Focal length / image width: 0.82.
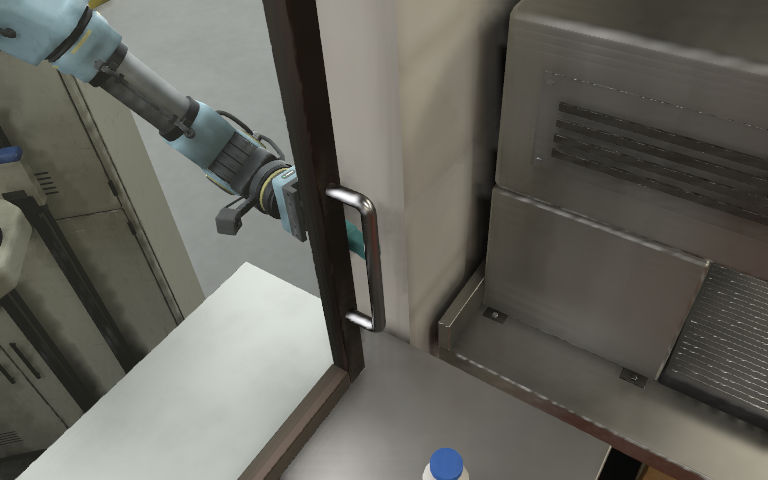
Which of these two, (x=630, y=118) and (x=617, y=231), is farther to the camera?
(x=617, y=231)

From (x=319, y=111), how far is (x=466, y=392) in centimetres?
46.6

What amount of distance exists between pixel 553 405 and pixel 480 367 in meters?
0.116

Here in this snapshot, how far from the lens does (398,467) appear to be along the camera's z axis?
0.790 m

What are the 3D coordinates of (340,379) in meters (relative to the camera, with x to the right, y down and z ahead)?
(-0.057, 0.183, 0.832)

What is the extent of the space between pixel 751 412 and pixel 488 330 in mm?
367

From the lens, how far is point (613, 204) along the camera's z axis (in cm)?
75.2

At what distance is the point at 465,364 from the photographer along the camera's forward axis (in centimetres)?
96.3

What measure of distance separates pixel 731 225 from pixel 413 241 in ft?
1.166

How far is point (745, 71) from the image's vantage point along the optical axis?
1.895 ft

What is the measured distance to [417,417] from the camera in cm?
83.6

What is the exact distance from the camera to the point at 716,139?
0.630 m

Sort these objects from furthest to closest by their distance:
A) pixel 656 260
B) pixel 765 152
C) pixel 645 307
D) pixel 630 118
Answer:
pixel 645 307, pixel 656 260, pixel 630 118, pixel 765 152

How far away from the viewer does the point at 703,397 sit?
34.31 inches

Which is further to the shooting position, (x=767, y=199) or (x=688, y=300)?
(x=688, y=300)

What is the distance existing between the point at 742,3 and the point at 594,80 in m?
0.165

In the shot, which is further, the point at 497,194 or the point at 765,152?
the point at 497,194

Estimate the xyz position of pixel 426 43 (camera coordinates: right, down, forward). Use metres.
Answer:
(0.043, -0.197, 0.635)

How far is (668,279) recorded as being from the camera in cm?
77.7

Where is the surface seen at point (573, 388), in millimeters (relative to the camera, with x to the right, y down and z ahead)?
(272, 213, 910)

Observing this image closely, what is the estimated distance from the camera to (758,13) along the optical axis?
63.2 centimetres

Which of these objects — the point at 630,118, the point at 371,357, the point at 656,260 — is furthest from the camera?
the point at 371,357

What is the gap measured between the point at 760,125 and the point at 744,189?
0.246 ft
